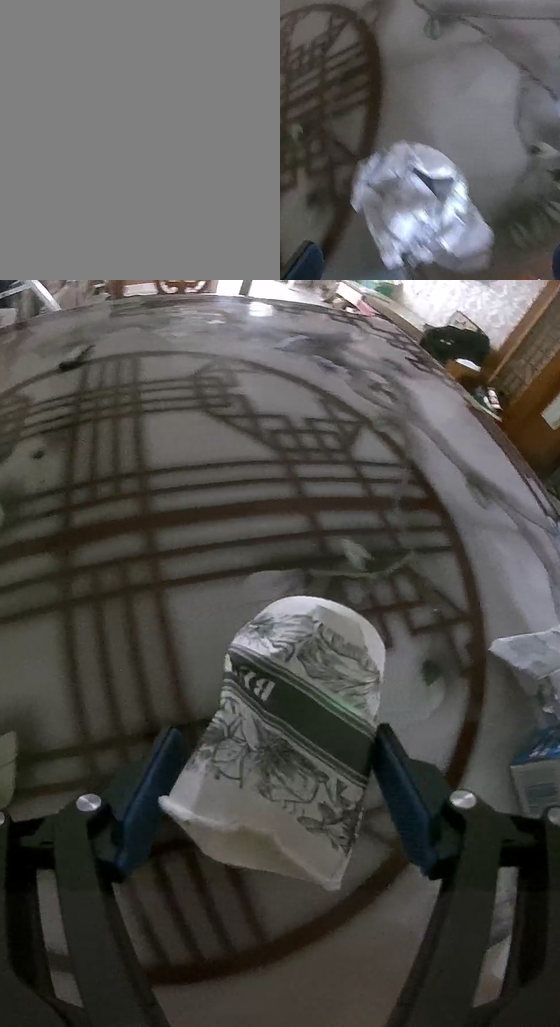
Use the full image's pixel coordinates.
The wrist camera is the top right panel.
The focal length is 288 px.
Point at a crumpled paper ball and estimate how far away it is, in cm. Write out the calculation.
Position in the image: (423, 206)
Edge pixels: (373, 240), (469, 188)
Size in the image = sqrt((469 - 373)**2 + (240 - 188)**2) = 109 px
True size ~ 5.3 cm
Depth = focal length * true size / size in the image = 288 * 5.3 / 109 = 14.0 cm
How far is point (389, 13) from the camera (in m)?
0.260
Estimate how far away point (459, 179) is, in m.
0.136
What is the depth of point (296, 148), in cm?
23.5
